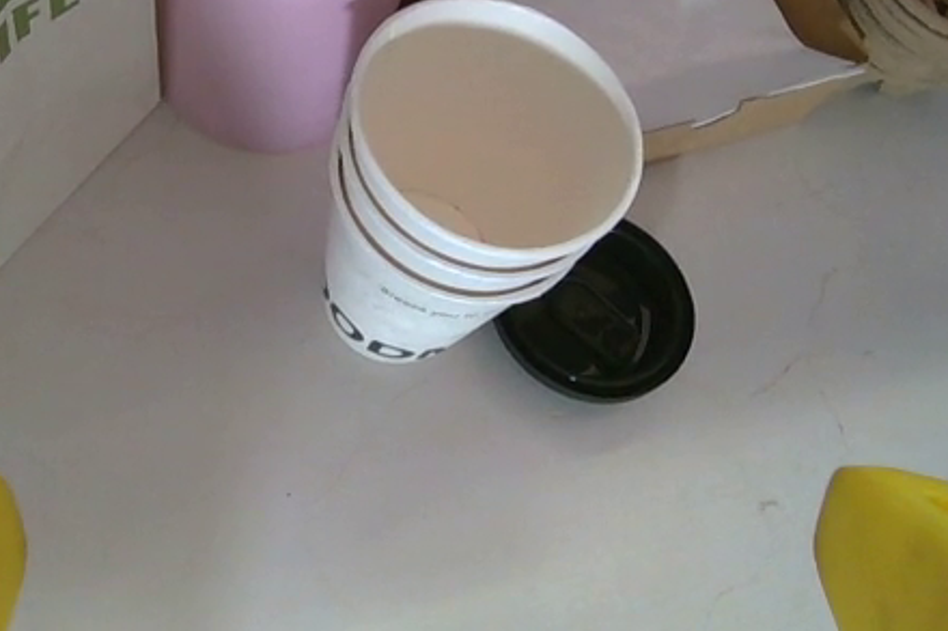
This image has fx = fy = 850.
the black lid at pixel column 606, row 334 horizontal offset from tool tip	85 millimeters right.
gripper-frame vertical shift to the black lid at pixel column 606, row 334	143 millimeters down.
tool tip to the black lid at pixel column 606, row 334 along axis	241 millimeters.
